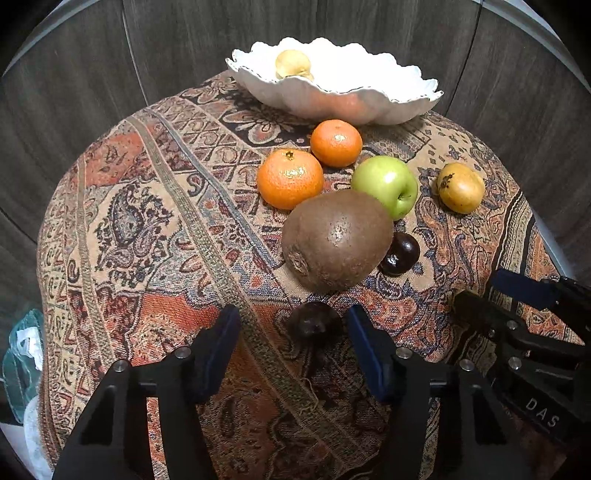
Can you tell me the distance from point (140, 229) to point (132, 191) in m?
0.06

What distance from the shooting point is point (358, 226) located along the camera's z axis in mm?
106

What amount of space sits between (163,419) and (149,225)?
5.92 inches

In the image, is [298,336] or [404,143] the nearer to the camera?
[298,336]

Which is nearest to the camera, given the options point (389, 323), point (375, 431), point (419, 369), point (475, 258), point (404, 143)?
point (419, 369)

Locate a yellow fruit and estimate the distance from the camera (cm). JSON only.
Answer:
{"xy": [294, 64], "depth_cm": 24.7}

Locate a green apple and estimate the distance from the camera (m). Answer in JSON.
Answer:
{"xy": [386, 185], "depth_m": 0.131}

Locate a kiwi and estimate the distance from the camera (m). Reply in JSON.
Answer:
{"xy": [338, 238], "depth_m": 0.103}

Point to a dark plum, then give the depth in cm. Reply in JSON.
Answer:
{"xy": [314, 325], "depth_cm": 10.5}

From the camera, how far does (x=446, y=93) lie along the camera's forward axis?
0.28m

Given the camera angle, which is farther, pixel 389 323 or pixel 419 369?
pixel 389 323

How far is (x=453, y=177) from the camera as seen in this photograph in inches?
5.89

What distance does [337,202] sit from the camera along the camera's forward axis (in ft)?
0.36

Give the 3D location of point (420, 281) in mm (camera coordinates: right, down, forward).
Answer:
(88, 21, 137)

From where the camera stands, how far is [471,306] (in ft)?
0.34

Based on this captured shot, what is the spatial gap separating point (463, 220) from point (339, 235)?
0.502ft

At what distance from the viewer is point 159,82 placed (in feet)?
0.95

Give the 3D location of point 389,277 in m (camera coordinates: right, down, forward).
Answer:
(0.064, 0.017, 0.139)

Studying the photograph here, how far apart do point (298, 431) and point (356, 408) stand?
1.32 inches

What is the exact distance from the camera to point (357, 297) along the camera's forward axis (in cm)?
13.2

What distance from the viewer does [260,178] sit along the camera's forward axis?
0.15 metres

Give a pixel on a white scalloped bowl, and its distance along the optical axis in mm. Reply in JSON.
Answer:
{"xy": [332, 92], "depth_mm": 157}

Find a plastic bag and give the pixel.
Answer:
(22, 355)
